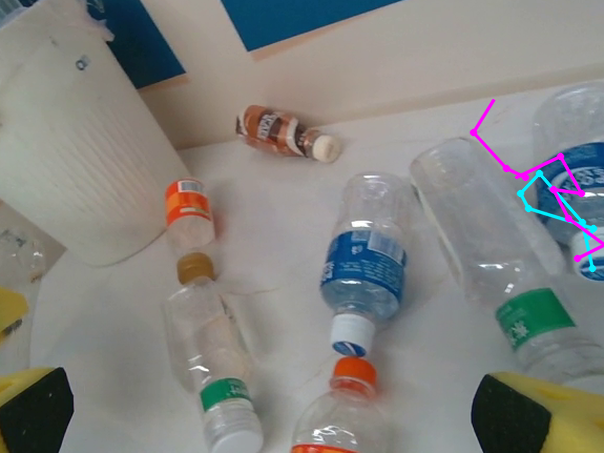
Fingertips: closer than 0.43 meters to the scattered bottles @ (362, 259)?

yep

